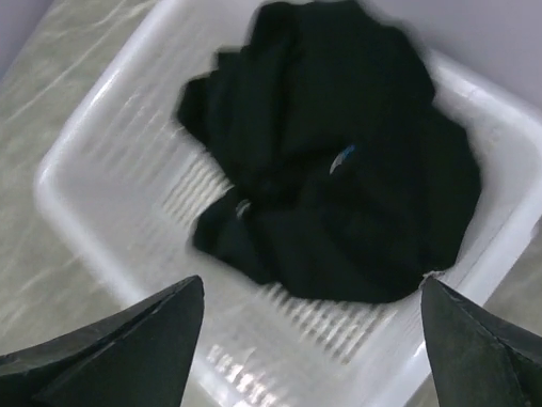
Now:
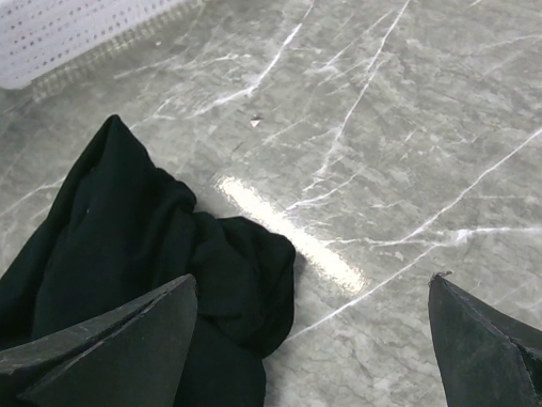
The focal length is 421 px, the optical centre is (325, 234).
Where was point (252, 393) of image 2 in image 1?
out of view
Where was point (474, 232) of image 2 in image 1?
out of view
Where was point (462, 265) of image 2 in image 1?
out of view
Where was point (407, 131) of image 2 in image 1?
hidden
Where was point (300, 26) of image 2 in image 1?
hidden
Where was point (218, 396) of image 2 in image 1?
out of view
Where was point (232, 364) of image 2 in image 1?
out of view
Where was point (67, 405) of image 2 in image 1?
on the gripper
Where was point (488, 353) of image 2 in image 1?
on the gripper
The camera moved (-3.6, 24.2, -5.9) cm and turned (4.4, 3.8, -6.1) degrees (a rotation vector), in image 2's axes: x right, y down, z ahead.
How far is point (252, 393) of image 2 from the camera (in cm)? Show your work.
Match in image 1: out of view, so can't triangulate
Depth by eye ≈ 32.6 cm
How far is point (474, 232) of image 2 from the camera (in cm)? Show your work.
Match in image 1: out of view, so can't triangulate
Depth by eye ≈ 35.7 cm
